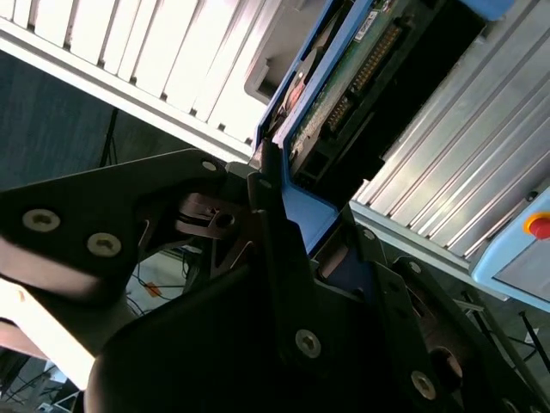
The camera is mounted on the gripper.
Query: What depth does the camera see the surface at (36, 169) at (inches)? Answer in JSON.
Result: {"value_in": 53.6}
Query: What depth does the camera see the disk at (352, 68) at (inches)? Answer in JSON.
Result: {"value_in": 4.8}
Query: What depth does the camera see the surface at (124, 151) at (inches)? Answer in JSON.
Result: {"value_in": 51.7}
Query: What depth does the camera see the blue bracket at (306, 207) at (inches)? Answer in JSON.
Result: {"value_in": 5.2}
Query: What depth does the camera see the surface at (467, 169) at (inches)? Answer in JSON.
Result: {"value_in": 18.5}
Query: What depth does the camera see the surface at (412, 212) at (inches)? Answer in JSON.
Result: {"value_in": 20.0}
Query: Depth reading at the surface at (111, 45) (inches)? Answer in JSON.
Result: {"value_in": 15.3}
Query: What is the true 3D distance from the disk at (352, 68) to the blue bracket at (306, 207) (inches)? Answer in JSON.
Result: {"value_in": 2.1}
